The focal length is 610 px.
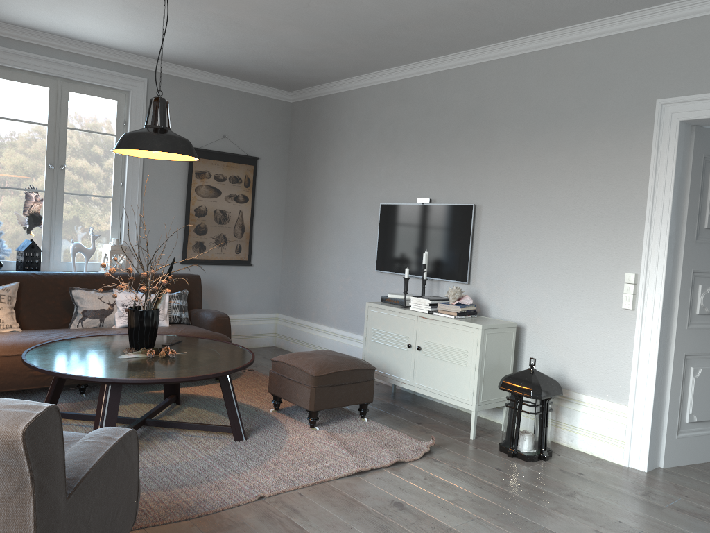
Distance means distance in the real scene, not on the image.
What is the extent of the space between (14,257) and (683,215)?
197 inches

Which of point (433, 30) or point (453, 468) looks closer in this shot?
point (453, 468)

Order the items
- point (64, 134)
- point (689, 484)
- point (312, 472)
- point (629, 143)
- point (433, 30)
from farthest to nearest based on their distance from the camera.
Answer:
point (64, 134)
point (433, 30)
point (629, 143)
point (689, 484)
point (312, 472)

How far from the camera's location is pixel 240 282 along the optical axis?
6.43m

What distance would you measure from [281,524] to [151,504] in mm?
603

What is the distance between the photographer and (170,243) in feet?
19.4

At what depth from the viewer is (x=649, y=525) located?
294 cm

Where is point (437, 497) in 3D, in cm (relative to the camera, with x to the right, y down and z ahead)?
(42, 118, 308)

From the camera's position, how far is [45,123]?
517cm

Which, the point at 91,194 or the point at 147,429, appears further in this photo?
the point at 91,194

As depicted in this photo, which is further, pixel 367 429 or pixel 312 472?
pixel 367 429

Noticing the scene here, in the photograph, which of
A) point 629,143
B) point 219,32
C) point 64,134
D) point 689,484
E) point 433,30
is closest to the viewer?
point 689,484

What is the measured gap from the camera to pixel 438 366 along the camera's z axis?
13.9 feet

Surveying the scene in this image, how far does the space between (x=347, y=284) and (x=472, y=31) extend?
257cm

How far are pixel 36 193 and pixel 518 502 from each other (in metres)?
4.45

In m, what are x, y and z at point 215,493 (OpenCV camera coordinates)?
(-0.66, 1.10, 2.93)

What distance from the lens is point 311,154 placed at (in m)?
6.35

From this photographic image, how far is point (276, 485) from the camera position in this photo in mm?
3061

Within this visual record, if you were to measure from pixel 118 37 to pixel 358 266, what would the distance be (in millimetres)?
2798

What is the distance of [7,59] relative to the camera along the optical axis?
4.90m

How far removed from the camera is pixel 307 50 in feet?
16.3

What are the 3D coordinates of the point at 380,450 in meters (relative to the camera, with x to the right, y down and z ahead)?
(0.15, 1.11, 3.64)

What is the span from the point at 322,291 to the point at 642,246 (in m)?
3.23
